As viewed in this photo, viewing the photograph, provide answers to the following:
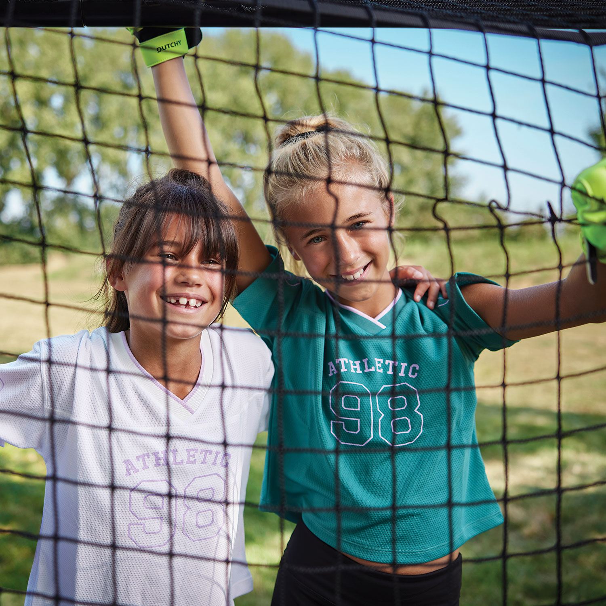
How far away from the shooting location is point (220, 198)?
995 millimetres

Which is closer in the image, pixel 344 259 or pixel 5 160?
pixel 344 259

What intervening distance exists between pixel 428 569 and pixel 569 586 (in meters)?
0.94

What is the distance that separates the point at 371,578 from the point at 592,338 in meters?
4.78

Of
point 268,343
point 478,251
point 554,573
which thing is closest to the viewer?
point 268,343

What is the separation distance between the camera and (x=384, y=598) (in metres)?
0.91

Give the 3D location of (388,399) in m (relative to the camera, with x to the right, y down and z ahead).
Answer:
(0.15, 0.16, 0.93)

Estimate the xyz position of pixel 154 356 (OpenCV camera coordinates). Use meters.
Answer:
(-0.26, 0.09, 0.95)

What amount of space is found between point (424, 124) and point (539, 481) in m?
9.78

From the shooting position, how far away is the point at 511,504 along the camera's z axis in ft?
6.71

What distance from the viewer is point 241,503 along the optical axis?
34.8 inches

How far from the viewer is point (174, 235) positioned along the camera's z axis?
0.91 m

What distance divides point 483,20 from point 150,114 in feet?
28.1

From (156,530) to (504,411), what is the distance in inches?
23.7

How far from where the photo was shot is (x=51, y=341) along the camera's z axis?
2.89 feet

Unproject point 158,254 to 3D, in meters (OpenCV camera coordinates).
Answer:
(-0.24, -0.08, 0.92)

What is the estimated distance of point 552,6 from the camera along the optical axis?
3.33ft

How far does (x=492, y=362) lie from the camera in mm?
4938

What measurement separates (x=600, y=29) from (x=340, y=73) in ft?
34.0

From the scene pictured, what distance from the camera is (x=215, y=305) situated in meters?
0.94

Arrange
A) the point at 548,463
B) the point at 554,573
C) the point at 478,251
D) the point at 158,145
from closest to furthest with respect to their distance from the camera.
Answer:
the point at 554,573 → the point at 548,463 → the point at 478,251 → the point at 158,145

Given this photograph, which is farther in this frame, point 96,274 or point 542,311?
point 96,274

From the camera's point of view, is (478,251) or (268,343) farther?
(478,251)
